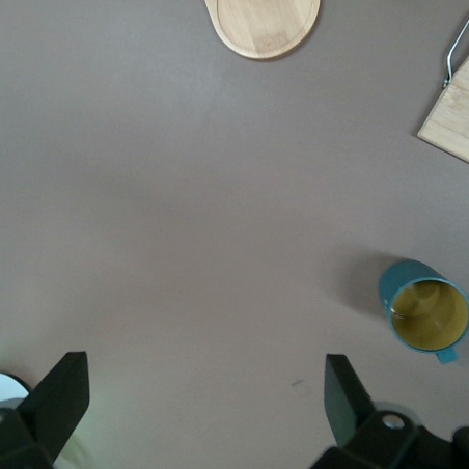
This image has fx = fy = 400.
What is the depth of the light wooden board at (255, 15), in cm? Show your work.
Real span: about 13.5 cm
Endpoints: (210, 15), (316, 15)
Span in the image = 316 - 210 = 106 px
Depth = focal length * real span / span in the image = 400 * 13.5 / 106 = 50.9 cm
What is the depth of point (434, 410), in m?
0.52
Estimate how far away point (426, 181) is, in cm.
49.2
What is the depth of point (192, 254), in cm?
56.9
